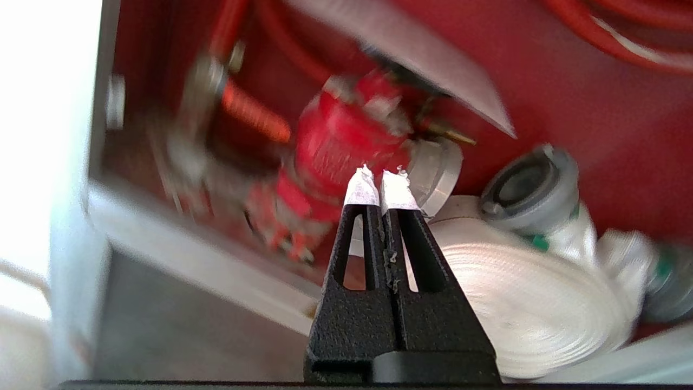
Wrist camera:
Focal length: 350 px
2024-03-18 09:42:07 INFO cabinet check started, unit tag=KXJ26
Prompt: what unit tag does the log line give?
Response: the unit tag is KXJ26.

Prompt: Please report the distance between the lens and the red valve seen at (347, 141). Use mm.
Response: 310 mm

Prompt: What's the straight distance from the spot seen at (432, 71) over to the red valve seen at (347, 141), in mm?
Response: 98 mm

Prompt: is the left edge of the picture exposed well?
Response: no, it's blown out to bright white there.

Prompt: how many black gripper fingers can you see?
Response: there are two black gripper fingers.

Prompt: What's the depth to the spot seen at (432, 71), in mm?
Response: 244 mm

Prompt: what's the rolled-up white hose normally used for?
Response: it's normally used to carry water for putting out fires.

